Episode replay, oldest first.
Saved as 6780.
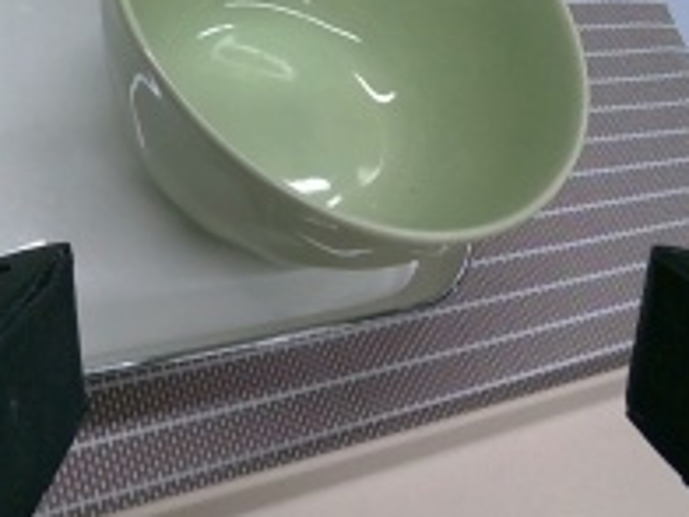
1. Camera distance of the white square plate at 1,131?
about 191 mm
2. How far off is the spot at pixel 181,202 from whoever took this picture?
about 181 mm
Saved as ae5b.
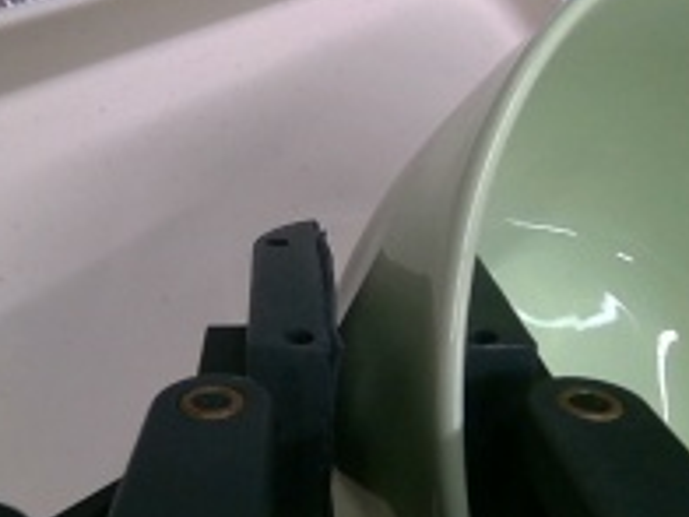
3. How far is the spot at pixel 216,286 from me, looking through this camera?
about 131 mm
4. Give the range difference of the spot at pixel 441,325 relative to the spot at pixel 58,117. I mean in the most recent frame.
about -57 mm
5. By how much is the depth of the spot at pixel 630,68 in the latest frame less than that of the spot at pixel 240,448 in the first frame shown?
72 mm
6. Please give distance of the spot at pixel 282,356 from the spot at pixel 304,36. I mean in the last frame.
about 99 mm
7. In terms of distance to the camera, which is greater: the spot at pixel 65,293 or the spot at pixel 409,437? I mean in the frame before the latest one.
the spot at pixel 409,437
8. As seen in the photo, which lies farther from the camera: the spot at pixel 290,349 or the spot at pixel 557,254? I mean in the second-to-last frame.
the spot at pixel 557,254
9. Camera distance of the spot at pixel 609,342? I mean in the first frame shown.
about 257 mm
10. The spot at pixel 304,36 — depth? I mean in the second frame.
about 160 mm
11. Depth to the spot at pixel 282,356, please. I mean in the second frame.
about 78 mm
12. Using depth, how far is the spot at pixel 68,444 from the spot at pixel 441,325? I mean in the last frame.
about 68 mm
